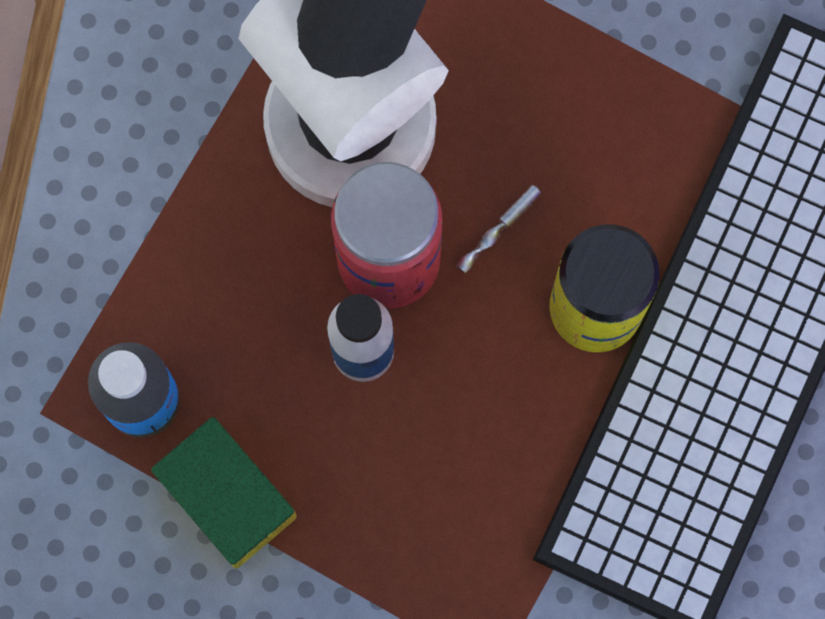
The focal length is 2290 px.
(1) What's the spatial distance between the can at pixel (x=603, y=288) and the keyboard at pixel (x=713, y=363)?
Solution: Around 14 cm
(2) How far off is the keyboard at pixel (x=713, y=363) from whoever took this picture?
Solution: Around 160 cm
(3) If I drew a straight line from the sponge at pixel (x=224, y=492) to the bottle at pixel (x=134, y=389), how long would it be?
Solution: Around 11 cm
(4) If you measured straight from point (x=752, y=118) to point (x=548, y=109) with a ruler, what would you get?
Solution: Around 15 cm
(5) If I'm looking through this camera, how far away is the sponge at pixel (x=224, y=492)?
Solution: Around 156 cm
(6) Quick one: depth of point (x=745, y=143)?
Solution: Around 163 cm
